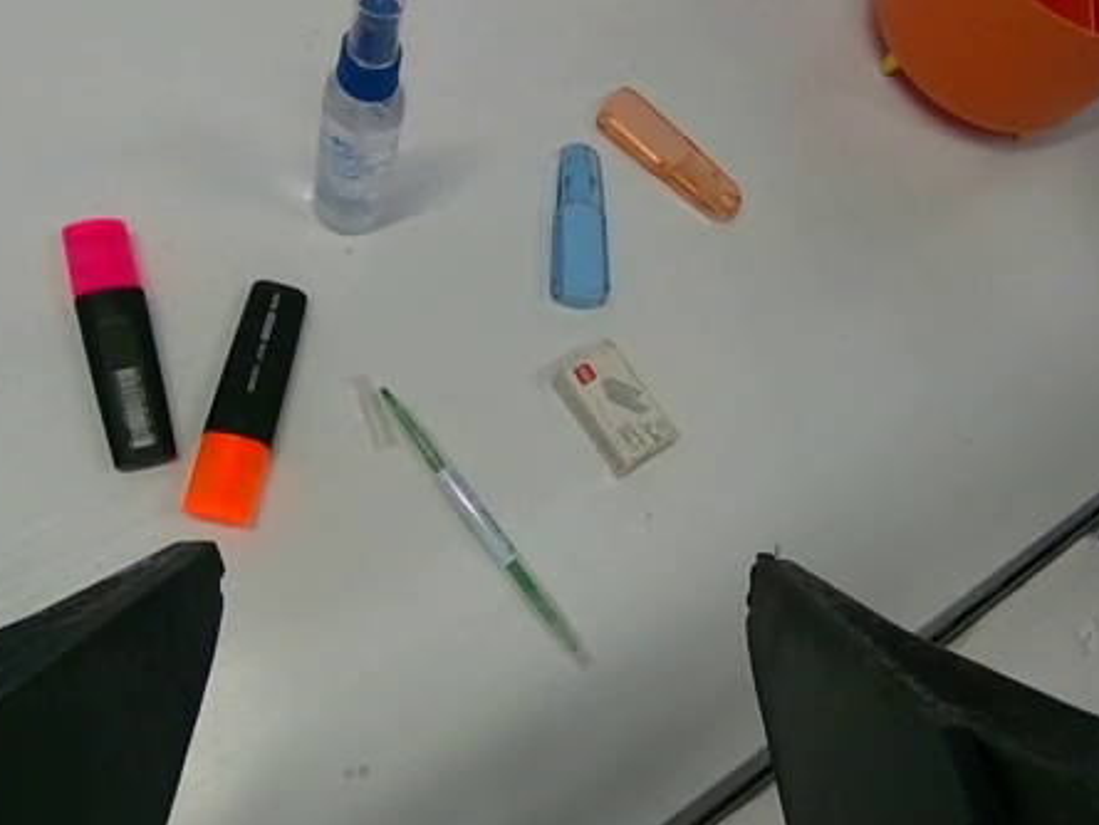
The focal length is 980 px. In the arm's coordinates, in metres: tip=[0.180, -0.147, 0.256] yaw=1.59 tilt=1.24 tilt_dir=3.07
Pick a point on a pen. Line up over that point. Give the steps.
Pen: pixel (449, 479)
Going straight down, the gripper lands at: (345, 715)
Error right in the picture ≈ 0.037 m
Error up in the picture ≈ 0.098 m
Picture right, in the arm's axes = (cos(yaw), sin(yaw)) = (cos(1.59), sin(1.59)) = (-0.019, 1.000)
Picture up, in the arm's axes = (-sin(yaw), cos(yaw)) = (-1.000, -0.019)
Move = error right × picture right + error up × picture up = 0.037 × (-0.019, 1.000) + 0.098 × (-1.000, -0.019) = (-0.099, 0.035) m
New position = tip + move = (0.180, -0.147) + (-0.099, 0.035) = (0.081, -0.112) m
Length of the move = √((-0.099)² + 0.035²) = 0.105 m
Already lined up (within 0.02 m)? 0.105 ≥ 0.02, so no
